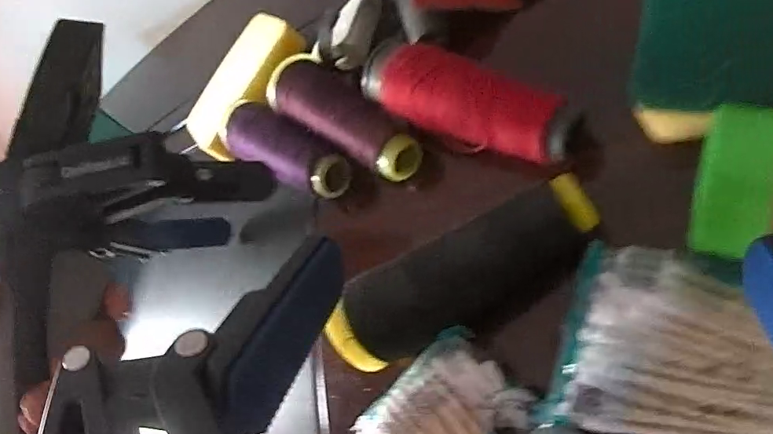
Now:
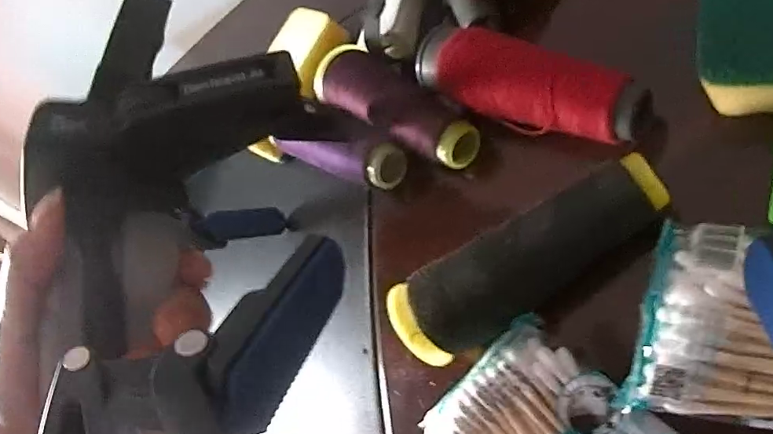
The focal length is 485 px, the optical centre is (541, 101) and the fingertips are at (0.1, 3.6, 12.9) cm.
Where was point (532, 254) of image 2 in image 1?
[462, 269]
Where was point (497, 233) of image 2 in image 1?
[430, 247]
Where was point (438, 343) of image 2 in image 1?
[372, 350]
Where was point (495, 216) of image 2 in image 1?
[430, 229]
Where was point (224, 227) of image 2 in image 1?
[168, 237]
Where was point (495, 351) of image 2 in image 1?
[424, 360]
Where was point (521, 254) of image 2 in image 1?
[453, 268]
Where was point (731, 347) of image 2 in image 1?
[651, 369]
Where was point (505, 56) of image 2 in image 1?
[447, 74]
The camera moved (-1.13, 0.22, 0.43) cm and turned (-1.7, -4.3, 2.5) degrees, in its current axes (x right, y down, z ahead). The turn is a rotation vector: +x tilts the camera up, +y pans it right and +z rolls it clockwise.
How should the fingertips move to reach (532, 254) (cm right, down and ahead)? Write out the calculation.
Match in image 1: (462, 269)
Lens distortion: too large to triangulate
Depth by eye ≈ 16.6 cm
Right of the camera ≈ -0.3 cm
Down from the camera ≈ 5.4 cm
Offset = (right, down, depth) - fingertips = (-0.3, 5.4, 16.6) - (0.1, 3.6, 12.9) = (-0.4, 1.8, 3.7) cm
Is that point where the fingertips would close? no
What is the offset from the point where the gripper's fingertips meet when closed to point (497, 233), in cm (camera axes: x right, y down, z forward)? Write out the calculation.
Match in image 1: (430, 247)
Lens distortion: too large to triangulate
Depth by eye ≈ 17.5 cm
Right of the camera = (x - centre x) × depth / focal length = (497 - 541) × 17.5 / 485 = -1.6 cm
Down from the camera = (y - centre y) × depth / focal length = (233 - 101) × 17.5 / 485 = 4.8 cm
Offset = (right, down, depth) - fingertips = (-1.6, 4.8, 17.5) - (0.1, 3.6, 12.9) = (-1.7, 1.2, 4.6) cm
Is that point where the fingertips would close? no
